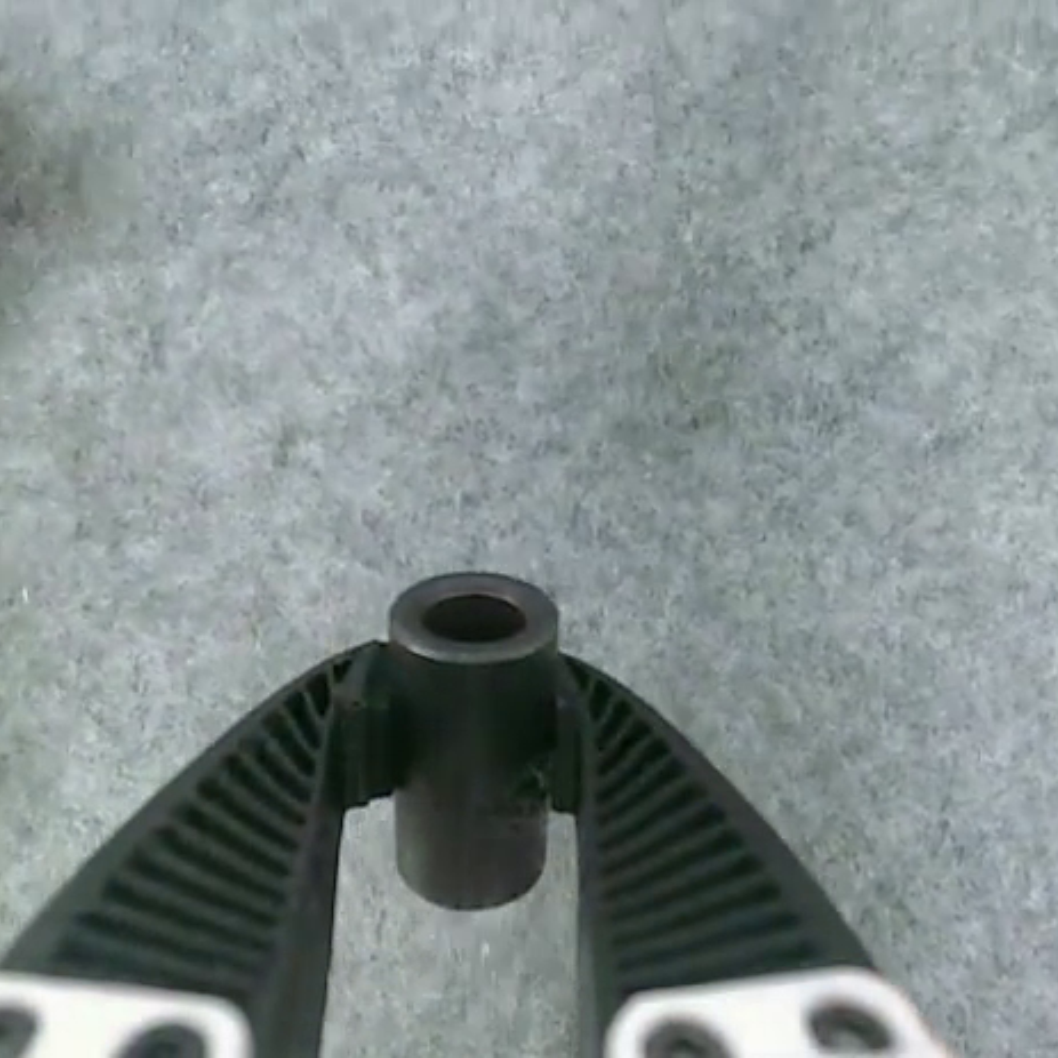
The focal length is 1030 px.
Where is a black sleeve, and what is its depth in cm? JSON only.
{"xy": [474, 762], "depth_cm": 12.3}
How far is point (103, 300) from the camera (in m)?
0.292
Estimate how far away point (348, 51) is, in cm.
29.8
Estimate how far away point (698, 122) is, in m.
0.281
